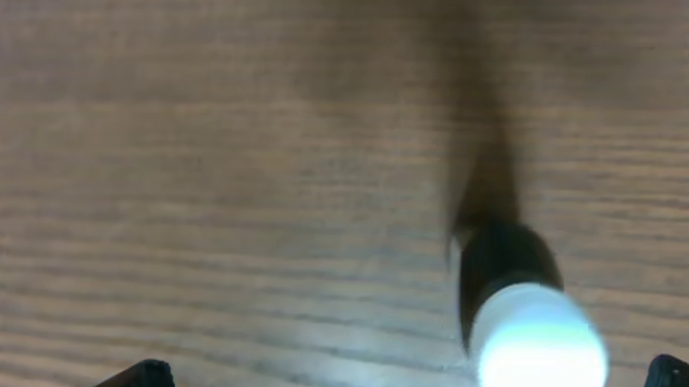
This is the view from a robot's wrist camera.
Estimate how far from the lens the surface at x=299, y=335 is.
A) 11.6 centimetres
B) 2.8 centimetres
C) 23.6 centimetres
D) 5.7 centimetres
C) 23.6 centimetres
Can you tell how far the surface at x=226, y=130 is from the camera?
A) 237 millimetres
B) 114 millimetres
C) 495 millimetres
A) 237 millimetres
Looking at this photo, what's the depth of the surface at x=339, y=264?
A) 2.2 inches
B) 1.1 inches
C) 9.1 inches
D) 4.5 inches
C) 9.1 inches
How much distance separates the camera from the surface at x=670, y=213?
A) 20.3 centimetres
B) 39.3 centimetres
A) 20.3 centimetres
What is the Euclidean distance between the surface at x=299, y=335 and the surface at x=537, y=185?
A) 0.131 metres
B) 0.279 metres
A) 0.131 metres
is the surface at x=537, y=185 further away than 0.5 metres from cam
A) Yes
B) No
B) No
